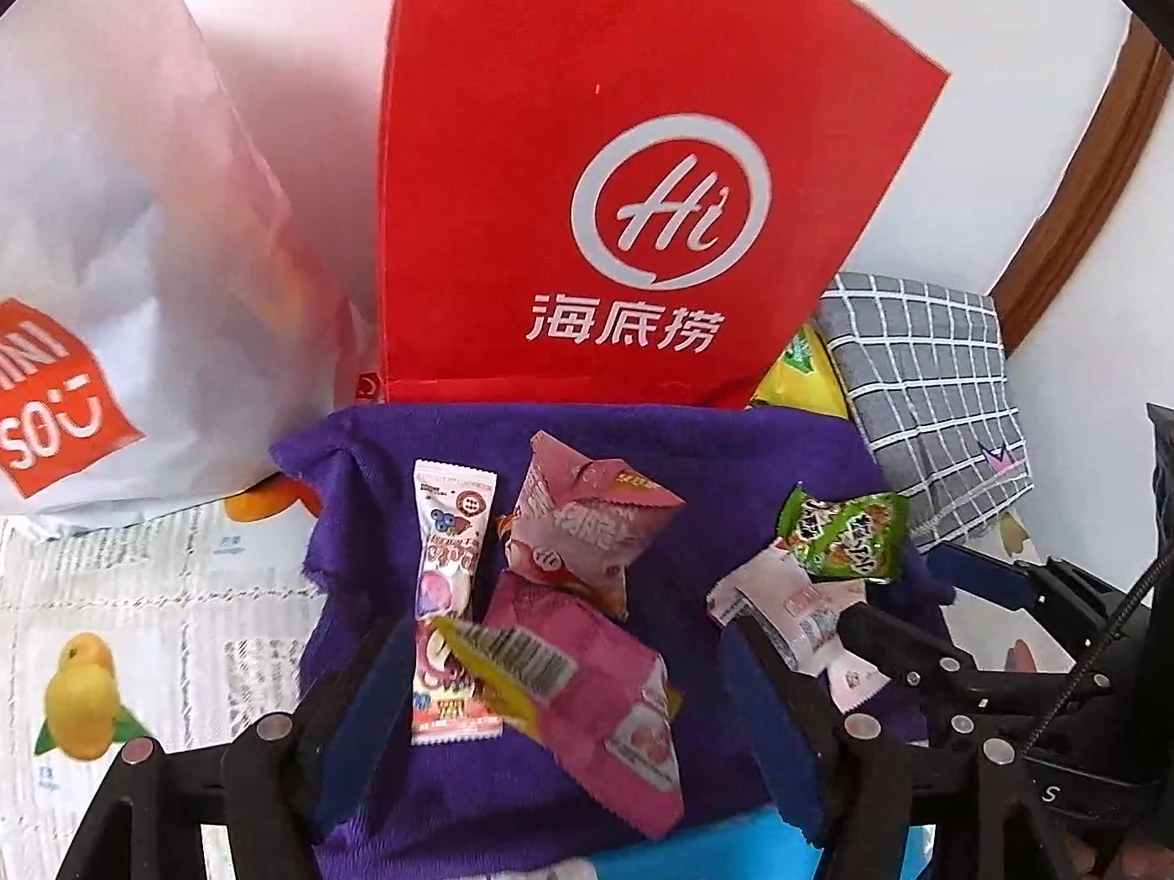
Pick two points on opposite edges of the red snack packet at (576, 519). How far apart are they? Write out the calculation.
Real size ≈ 5.3 cm
Endpoints: (519, 495), (644, 549)
Apparent size = sqrt((644 - 519)^2 + (549 - 495)^2) = 136 px
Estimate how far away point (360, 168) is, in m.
0.23
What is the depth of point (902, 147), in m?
0.16
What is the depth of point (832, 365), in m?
0.34
